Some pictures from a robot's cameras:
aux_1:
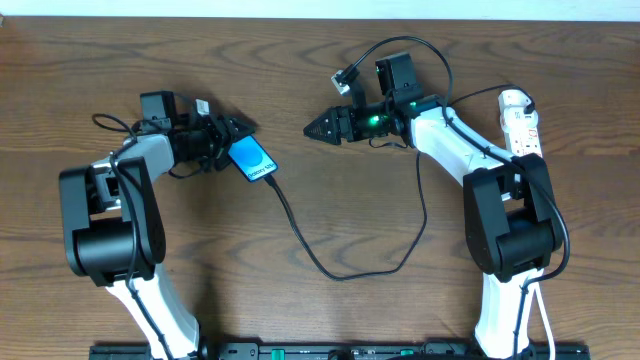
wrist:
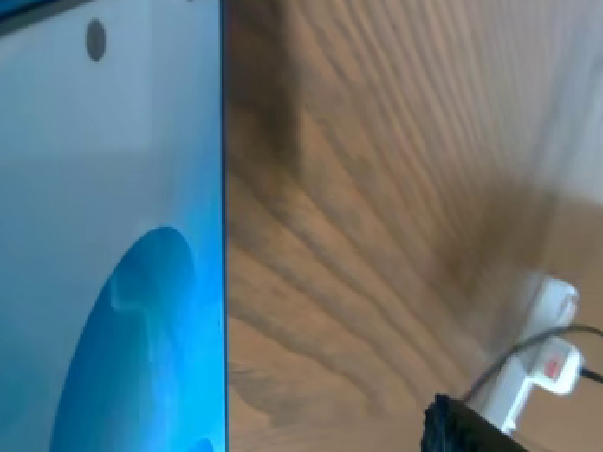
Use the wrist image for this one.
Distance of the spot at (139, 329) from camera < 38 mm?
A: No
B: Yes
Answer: A
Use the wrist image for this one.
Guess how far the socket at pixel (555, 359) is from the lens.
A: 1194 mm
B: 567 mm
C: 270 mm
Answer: B
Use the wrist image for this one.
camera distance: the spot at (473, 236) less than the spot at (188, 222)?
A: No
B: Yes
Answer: A
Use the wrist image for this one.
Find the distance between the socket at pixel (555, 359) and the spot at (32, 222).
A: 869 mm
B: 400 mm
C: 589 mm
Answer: C
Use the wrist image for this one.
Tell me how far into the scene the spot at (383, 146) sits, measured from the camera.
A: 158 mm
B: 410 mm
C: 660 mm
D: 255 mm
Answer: A
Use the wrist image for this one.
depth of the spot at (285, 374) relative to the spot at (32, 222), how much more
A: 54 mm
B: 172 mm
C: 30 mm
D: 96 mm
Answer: D
